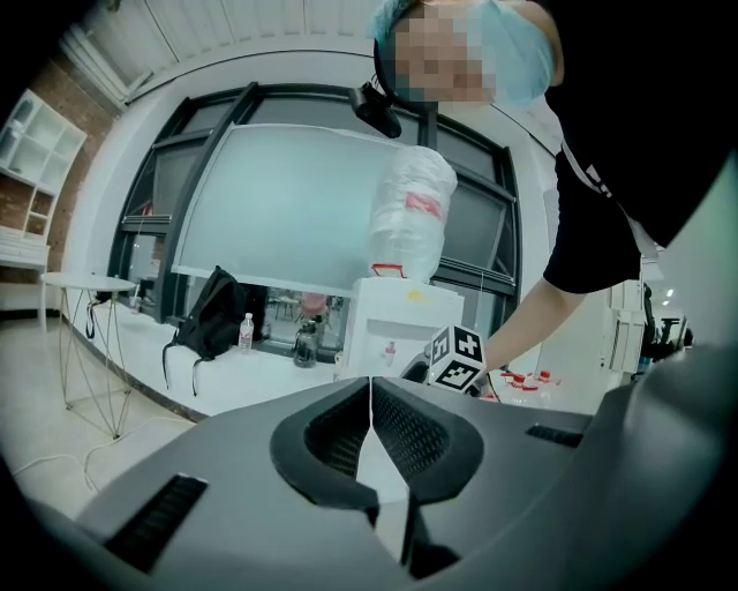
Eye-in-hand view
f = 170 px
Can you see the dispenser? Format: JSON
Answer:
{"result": true}
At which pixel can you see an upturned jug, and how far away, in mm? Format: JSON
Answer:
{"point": [409, 219], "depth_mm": 497}
